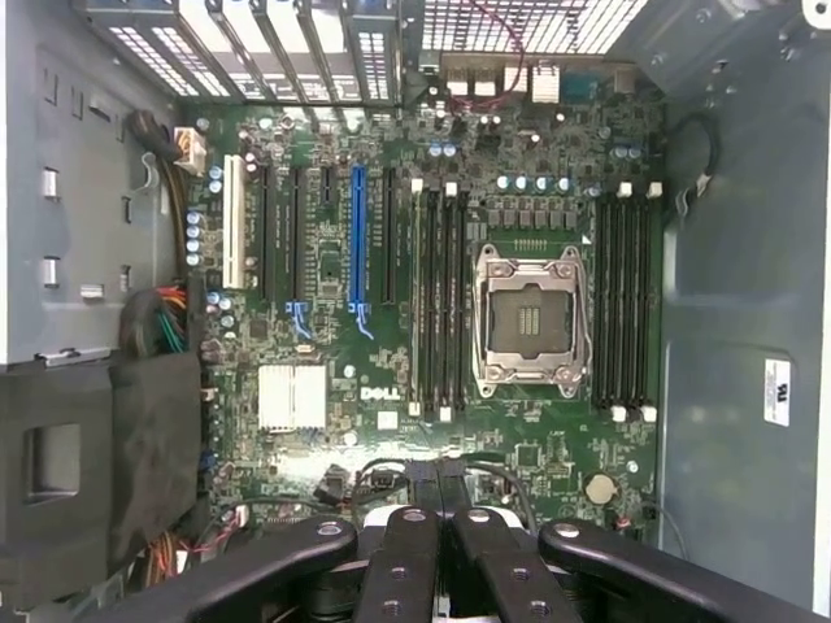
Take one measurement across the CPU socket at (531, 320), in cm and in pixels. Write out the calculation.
Actual span ~ 8.4 cm
Edge pixels: (531, 382), (533, 259)
Span in the image = sqrt((533 - 531)**2 + (382 - 259)**2) = 123 px
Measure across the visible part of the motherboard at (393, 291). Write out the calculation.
Actual span ~ 31.0 cm
Edge pixels: (207, 289), (659, 294)
Span in the image = sqrt((659 - 207)**2 + (294 - 289)**2) = 452 px
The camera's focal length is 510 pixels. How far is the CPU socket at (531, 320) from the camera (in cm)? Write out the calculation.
Distance from the camera = focal length * actual span / span in the image = 510 * 8.4 / 123 = 34.8 cm
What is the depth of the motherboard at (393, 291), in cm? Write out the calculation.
Distance from the camera = focal length * actual span / span in the image = 510 * 31.0 / 452 = 35.0 cm
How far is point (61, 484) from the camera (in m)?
0.22
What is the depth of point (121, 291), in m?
0.28
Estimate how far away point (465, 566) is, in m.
0.10
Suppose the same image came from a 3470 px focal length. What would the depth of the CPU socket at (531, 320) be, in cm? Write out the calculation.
Distance from the camera = focal length * actual span / span in the image = 3470 * 8.4 / 123 = 237.0 cm
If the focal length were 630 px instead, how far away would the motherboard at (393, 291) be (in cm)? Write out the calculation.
Distance from the camera = focal length * actual span / span in the image = 630 * 31.0 / 452 = 43.2 cm
